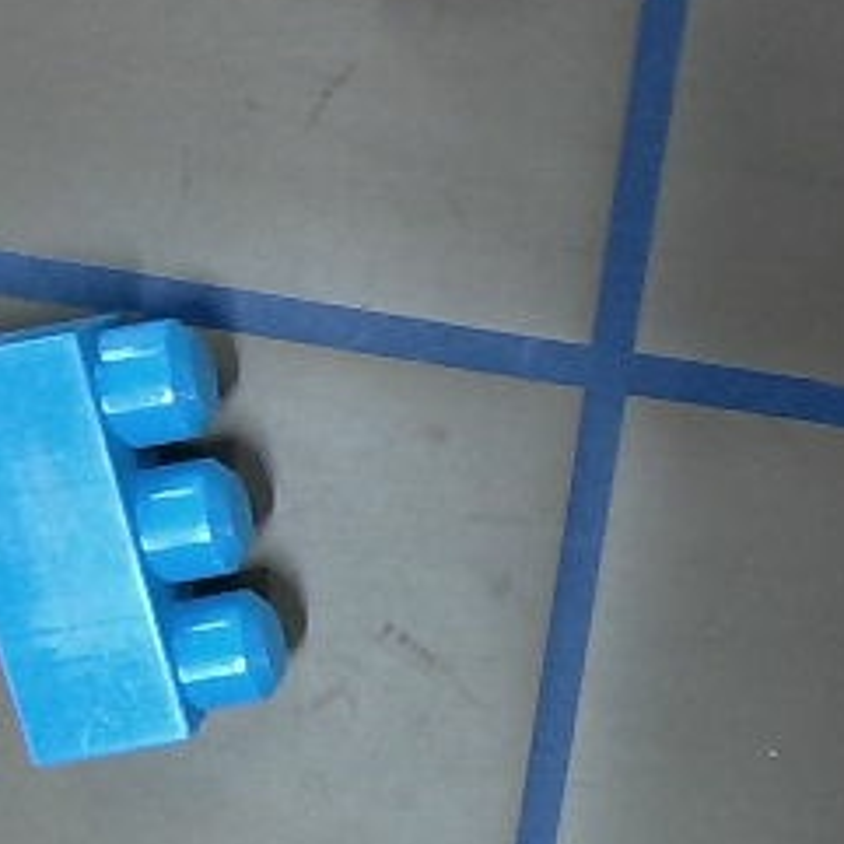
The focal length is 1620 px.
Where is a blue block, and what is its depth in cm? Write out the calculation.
Location: (106, 544)
Endpoints: (52, 325), (171, 743)
Span in the image = sqrt((171 - 52)**2 + (743 - 325)**2) = 435 px
True span ~ 9.6 cm
Depth = focal length * true span / span in the image = 1620 * 9.6 / 435 = 35.8 cm
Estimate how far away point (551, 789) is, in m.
0.408
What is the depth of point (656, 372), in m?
0.376
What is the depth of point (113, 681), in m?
0.364
